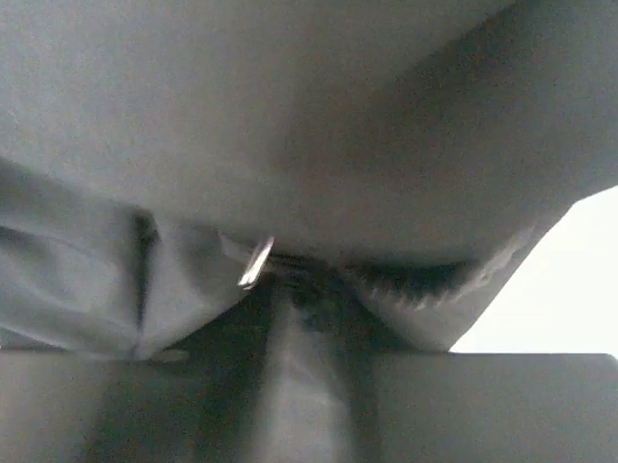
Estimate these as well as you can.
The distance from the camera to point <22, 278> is 19.9cm.
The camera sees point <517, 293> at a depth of 17.7cm.
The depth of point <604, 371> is 3.2cm.
